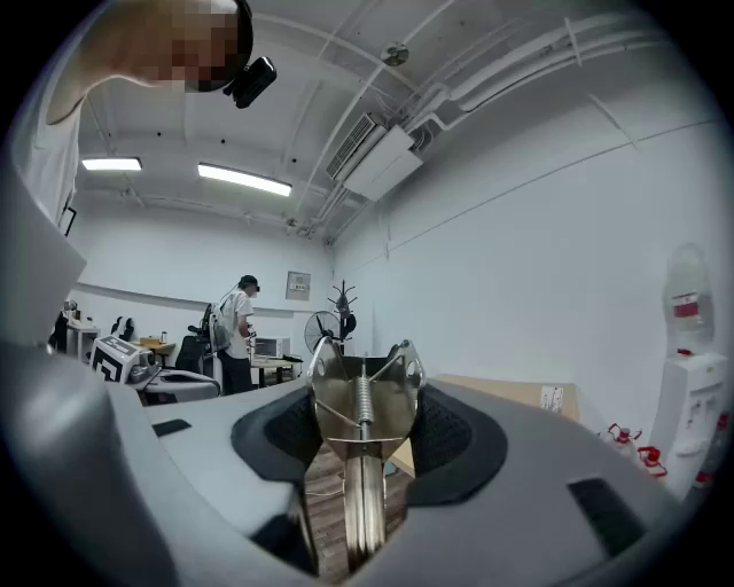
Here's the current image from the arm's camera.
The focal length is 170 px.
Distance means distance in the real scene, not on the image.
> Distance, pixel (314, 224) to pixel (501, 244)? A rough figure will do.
My estimate is 304 centimetres.
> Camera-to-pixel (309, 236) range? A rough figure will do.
About 351 centimetres from the camera.
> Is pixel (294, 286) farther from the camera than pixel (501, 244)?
Yes
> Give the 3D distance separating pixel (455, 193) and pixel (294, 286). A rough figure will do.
~308 centimetres
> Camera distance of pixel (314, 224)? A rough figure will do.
Approximately 314 centimetres.
